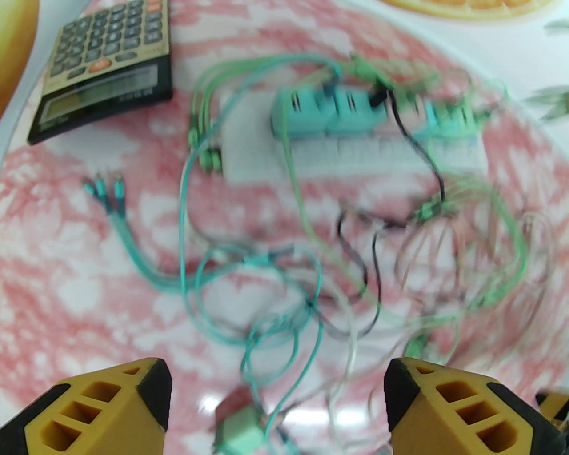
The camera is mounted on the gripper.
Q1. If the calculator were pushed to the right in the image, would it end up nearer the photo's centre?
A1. yes

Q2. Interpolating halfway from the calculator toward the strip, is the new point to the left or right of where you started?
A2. right

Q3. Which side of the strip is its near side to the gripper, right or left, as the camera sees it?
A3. left

